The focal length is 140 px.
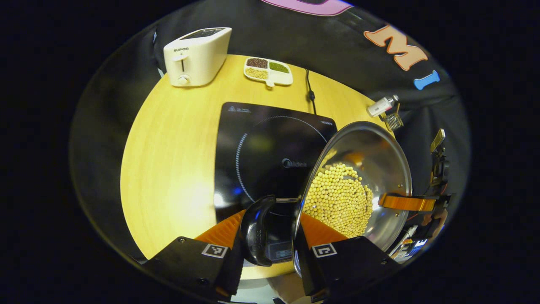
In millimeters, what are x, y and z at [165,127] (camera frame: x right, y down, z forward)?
(-216, -63, 211)

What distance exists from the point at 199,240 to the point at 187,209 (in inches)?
6.35

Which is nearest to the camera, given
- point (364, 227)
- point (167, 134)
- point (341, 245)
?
point (341, 245)

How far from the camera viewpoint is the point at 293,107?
13.57 inches

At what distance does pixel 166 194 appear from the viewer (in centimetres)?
17.7

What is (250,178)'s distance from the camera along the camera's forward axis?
0.202 metres

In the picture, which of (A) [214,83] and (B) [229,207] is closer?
(B) [229,207]

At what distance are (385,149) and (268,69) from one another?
40.8 cm

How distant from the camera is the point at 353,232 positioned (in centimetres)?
16.7

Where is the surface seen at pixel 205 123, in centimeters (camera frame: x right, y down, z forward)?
(-13.1, -7.1, 24.5)

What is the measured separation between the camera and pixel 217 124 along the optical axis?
252 mm

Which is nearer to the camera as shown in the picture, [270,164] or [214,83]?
[270,164]

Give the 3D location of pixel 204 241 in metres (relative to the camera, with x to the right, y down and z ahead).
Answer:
(-0.046, 0.069, 0.067)

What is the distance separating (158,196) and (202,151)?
134mm

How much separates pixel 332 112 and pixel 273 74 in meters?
0.242

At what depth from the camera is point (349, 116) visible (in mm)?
431

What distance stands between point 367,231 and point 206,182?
32.2 cm

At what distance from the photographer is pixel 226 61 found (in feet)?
1.078

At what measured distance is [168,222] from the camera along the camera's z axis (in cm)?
16.0

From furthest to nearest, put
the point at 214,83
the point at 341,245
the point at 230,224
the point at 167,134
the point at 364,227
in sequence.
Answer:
the point at 214,83
the point at 167,134
the point at 364,227
the point at 230,224
the point at 341,245

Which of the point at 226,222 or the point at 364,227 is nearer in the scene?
the point at 226,222

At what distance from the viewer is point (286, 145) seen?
24.0 cm

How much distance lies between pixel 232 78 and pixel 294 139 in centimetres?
26.0
